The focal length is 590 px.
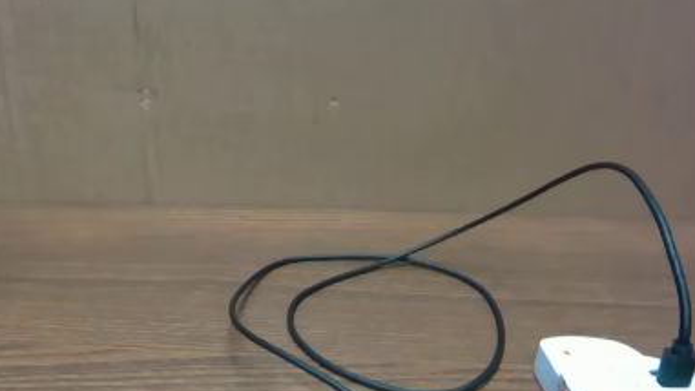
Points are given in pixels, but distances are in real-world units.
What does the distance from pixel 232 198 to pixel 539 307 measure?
318 mm

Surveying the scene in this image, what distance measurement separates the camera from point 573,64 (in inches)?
23.40

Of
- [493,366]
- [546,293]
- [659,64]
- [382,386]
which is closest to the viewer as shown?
[382,386]

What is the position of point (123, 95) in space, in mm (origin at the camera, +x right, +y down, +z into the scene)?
(-228, -102, 581)

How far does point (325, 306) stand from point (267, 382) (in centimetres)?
9.9

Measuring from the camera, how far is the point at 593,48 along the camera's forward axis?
59.0cm

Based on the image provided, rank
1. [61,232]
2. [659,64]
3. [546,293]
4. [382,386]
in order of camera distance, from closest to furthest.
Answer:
[382,386], [546,293], [61,232], [659,64]

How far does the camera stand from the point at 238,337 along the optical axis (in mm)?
413

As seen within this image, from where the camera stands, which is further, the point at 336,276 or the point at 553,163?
the point at 553,163

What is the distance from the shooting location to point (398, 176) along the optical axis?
62.6 cm

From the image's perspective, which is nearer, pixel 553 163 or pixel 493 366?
pixel 493 366

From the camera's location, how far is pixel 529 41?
1.917ft

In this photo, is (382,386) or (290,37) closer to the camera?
(382,386)

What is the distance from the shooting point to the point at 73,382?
0.35 metres

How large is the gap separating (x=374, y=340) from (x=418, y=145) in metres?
0.25

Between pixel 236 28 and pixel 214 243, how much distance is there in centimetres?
20.6

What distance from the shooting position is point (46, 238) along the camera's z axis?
0.54 m

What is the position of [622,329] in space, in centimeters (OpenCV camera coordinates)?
(19.5, 9.7, 45.5)

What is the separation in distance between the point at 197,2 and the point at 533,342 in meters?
0.41

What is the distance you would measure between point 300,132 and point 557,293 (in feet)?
0.91

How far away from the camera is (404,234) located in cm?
58.2

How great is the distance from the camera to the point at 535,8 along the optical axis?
1.881 ft

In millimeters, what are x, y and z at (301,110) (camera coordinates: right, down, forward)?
(-47, -84, 597)
